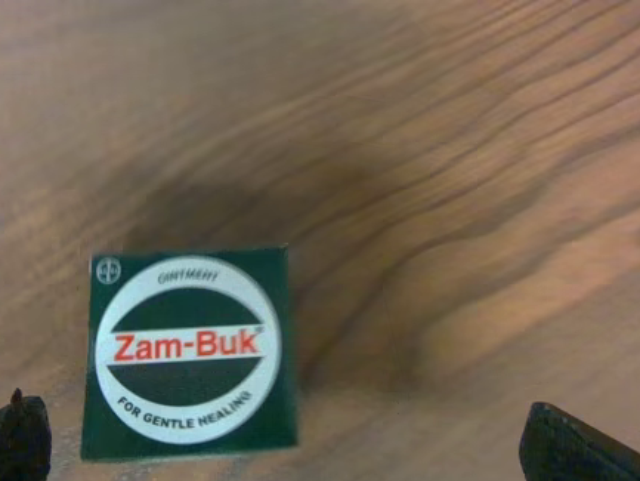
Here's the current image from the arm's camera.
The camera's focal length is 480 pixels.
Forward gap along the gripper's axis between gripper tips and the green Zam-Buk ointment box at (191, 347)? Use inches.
Looking down the gripper's axis, the fingertips are behind the green Zam-Buk ointment box at (191, 347) by 1.9 inches.
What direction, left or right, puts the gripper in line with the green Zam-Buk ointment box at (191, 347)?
To bring the tool in line with the green Zam-Buk ointment box at (191, 347), nudge it left.
